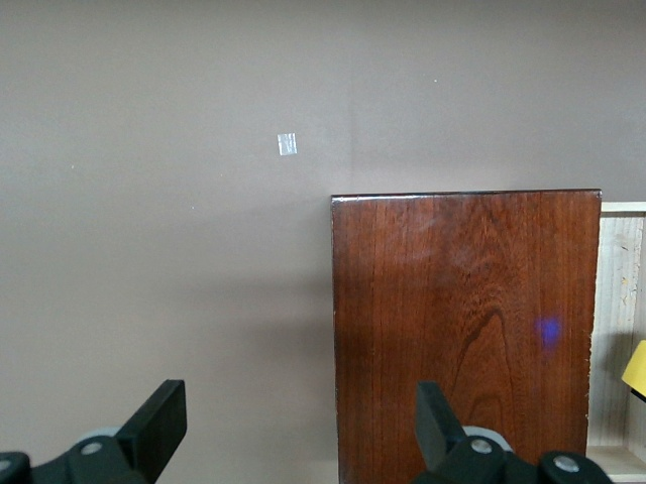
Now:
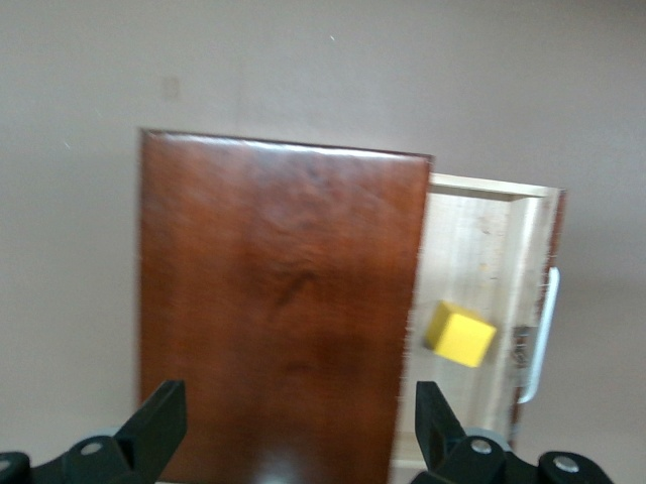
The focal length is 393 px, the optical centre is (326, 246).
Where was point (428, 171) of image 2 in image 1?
[597, 203]
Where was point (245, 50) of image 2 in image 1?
[355, 101]
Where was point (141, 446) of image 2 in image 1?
on the gripper
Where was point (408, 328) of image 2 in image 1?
[590, 349]
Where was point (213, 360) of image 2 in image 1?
[409, 401]
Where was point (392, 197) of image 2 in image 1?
[566, 230]
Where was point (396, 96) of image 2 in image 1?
[499, 126]
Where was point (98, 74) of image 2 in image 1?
[218, 138]
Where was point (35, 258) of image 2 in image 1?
[169, 318]
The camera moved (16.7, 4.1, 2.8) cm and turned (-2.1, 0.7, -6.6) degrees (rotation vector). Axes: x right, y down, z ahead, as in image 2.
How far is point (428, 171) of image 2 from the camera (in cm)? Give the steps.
Match in image 1: (597, 203)
Lens distortion: small
Without the rotation = (597, 203) rotated by (2.1, -0.7, 6.6) degrees = (595, 220)
Disparity in x = 595 - 428 = 167 px
Pixels from centre = 595 - 326 = 269 px
Depth = (focal length · move right - pixels from centre · move ahead) / disparity = (393 · 16.7 - 269 · 2.8) / 167 = (6563.1 - 753.2) / 167 = 5809.9 / 167 = 34.8 cm
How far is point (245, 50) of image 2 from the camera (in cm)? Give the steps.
Match in image 1: (355, 101)
Lens distortion: small
Without the rotation = (355, 101) rotated by (2.1, -0.7, 6.6) degrees = (368, 89)
Disparity in x = 368 - 245 = 123 px
Pixels from centre = 368 - 326 = 42 px
Depth = (focal length · move right - pixels from centre · move ahead) / disparity = (393 · 16.7 - 42 · 2.8) / 123 = (6563.1 - 117.6) / 123 = 6445.5 / 123 = 52.4 cm
